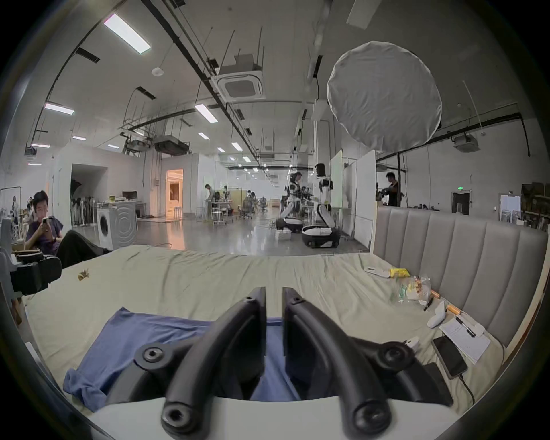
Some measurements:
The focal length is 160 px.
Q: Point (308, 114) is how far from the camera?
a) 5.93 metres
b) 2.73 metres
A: a
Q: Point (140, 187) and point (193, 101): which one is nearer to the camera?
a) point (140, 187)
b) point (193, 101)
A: b
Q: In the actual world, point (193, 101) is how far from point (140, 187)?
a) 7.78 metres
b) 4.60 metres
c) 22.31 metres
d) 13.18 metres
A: b
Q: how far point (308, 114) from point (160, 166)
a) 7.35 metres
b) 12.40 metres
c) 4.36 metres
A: a
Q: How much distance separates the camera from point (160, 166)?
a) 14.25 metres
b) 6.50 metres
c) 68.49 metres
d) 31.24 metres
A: b
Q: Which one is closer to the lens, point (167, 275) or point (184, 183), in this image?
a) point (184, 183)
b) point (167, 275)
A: b
